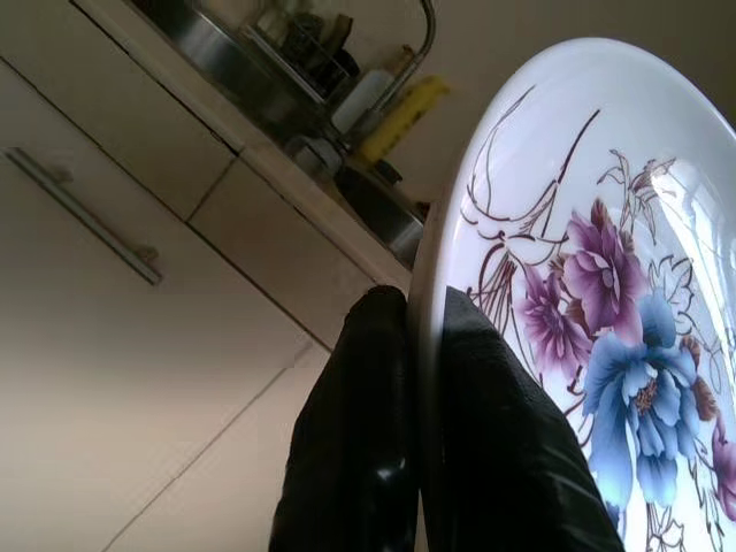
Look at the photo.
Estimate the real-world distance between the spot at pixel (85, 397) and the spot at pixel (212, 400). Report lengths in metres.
It comes to 0.130m.
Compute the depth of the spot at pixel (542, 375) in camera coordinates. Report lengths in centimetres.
Roughly 12.2cm from the viewpoint.
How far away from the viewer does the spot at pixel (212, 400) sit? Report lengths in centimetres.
Its depth is about 42.2cm.
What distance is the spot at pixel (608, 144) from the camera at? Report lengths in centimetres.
14.9cm, roughly.
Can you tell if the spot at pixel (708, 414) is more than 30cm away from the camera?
no
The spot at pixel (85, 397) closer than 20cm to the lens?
no
